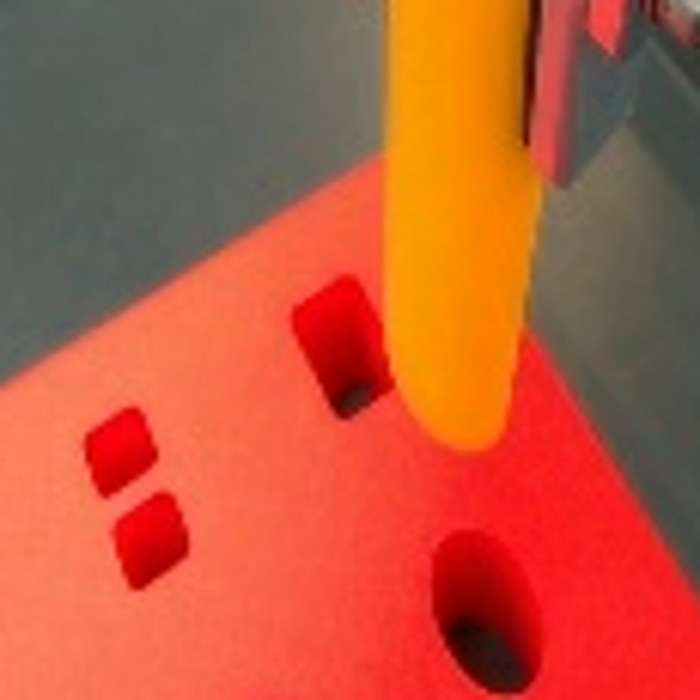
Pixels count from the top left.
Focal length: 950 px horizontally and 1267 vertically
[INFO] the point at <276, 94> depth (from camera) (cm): 41.0
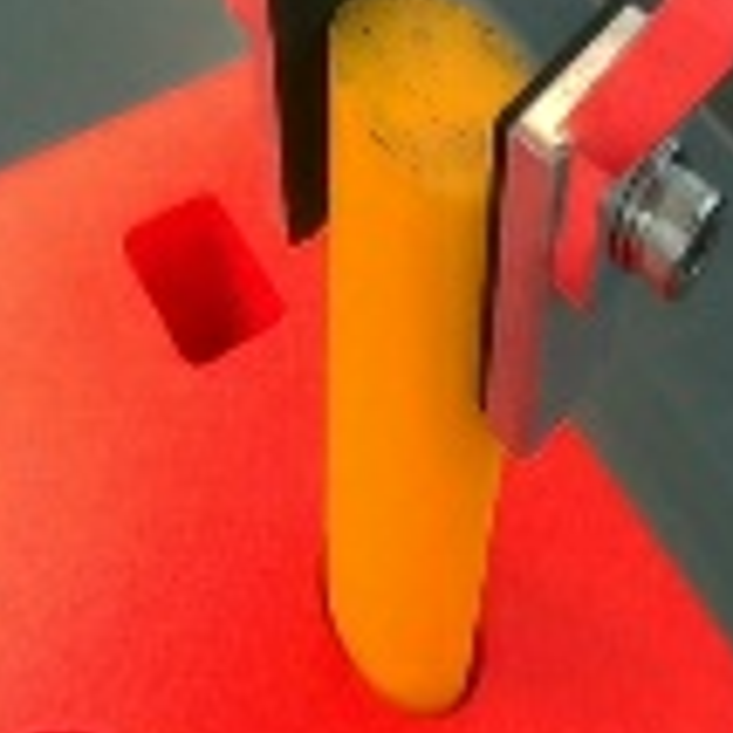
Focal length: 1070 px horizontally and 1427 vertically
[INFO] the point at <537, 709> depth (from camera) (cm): 18.7
